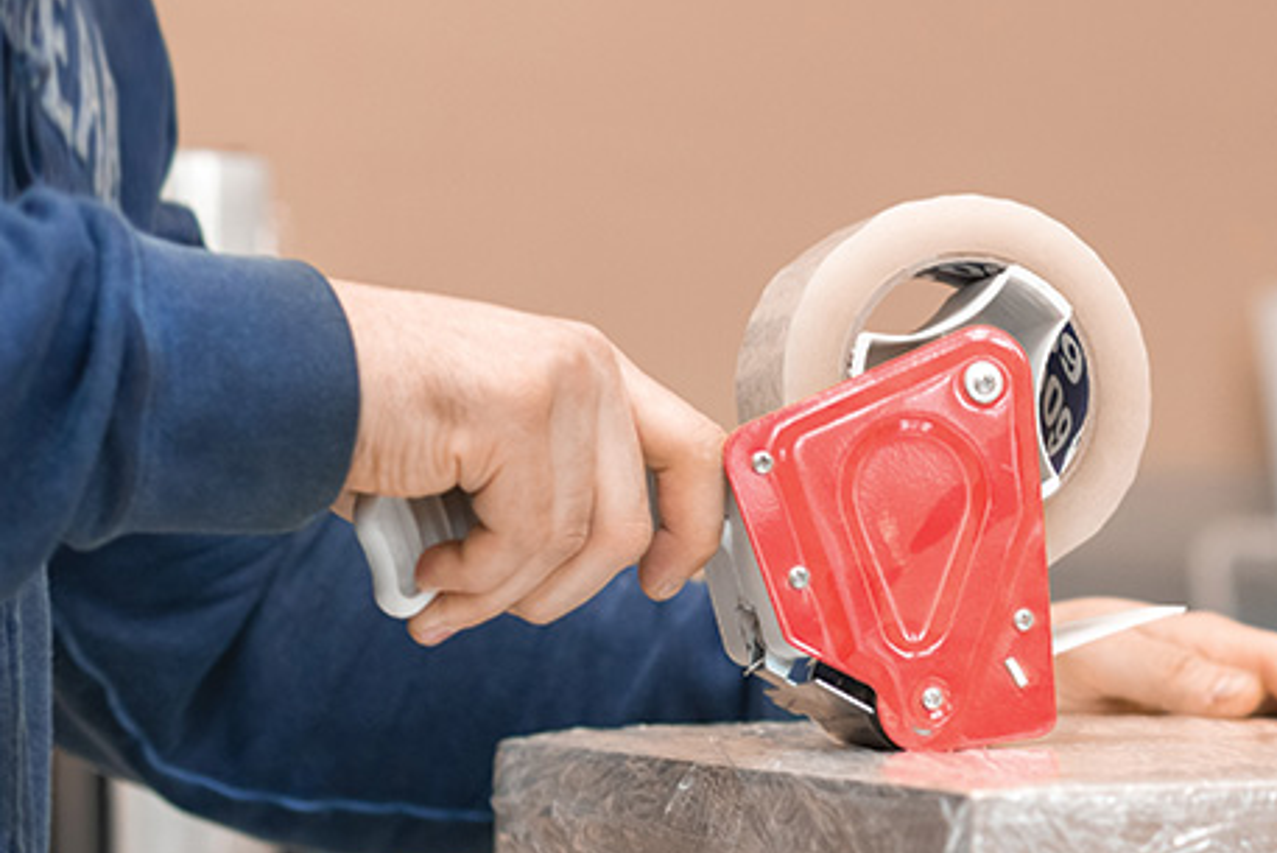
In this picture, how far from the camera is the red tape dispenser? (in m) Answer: 1.31 meters
